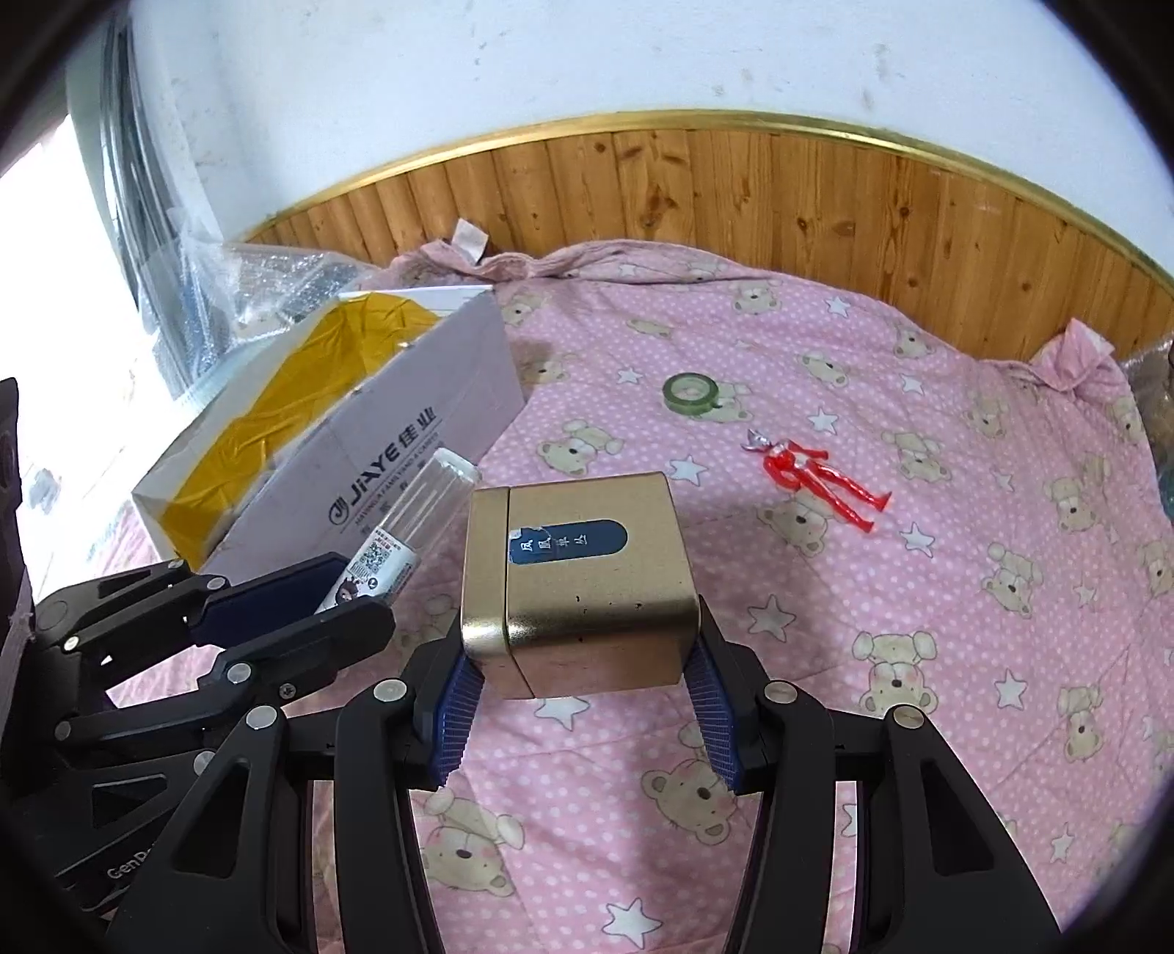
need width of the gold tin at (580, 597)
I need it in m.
0.050 m
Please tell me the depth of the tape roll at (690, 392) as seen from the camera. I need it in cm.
38.4 cm
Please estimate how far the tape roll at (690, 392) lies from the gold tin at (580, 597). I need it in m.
0.325 m
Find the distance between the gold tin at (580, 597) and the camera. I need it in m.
0.092 m
